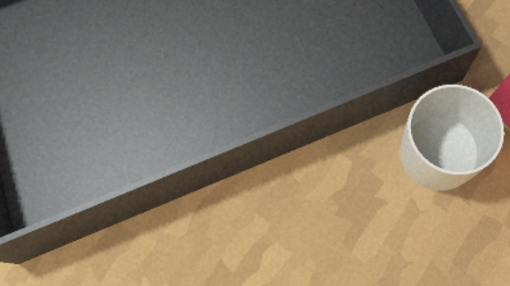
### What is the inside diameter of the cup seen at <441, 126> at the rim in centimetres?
4.6 centimetres

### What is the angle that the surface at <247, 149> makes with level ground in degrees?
89°

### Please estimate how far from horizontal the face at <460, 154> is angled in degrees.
0°

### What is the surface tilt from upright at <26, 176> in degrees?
90°

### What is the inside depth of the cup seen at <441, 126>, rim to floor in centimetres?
4.7 centimetres

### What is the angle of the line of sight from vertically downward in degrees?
17°

